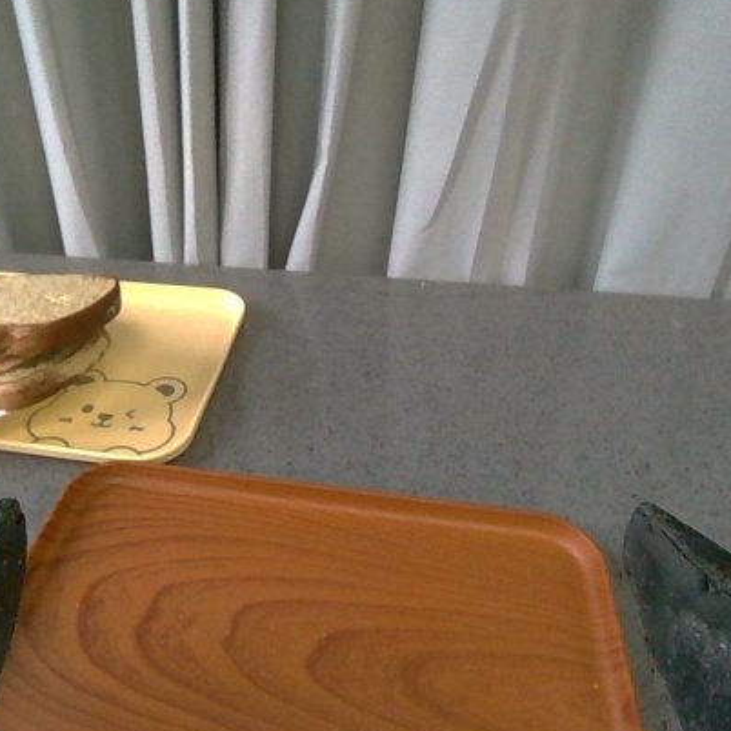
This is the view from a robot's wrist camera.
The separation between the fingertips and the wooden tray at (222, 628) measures 0.29 m.
